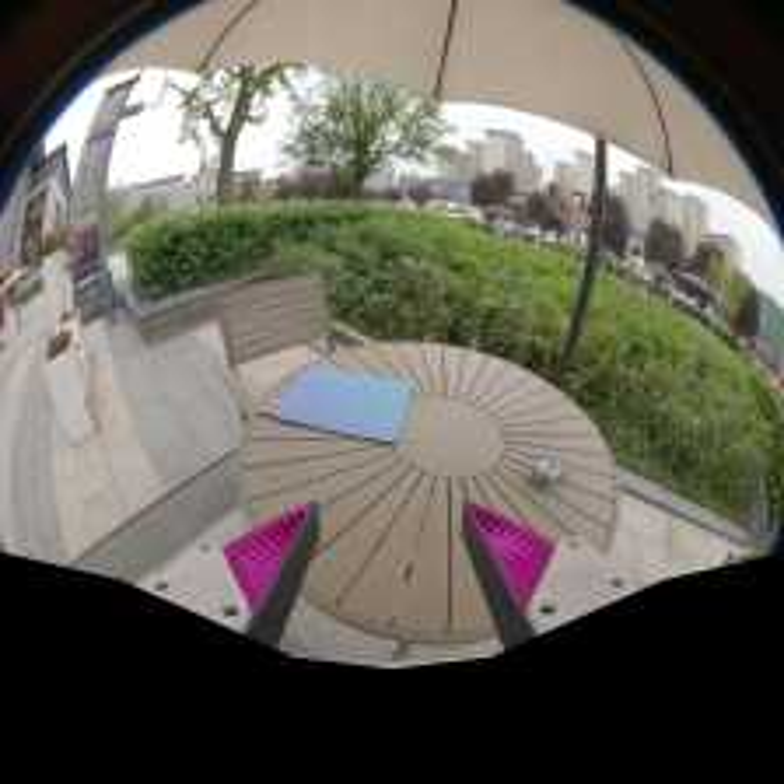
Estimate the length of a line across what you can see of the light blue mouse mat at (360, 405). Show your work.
Real span ≈ 25.0 cm
Edges: (292, 392), (402, 414)
Span in pixels = sqrt((402 - 292)^2 + (414 - 392)^2) = 112 px
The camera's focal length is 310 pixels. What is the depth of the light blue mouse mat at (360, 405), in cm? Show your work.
Depth = focal length * real span / span in pixels = 310 * 25.0 / 112 = 69.2 cm
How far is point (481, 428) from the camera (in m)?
0.629
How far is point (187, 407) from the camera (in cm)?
168.7
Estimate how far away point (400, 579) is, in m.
0.354
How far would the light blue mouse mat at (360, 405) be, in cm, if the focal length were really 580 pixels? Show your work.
Depth = focal length * real span / span in pixels = 580 * 25.0 / 112 = 129.5 cm
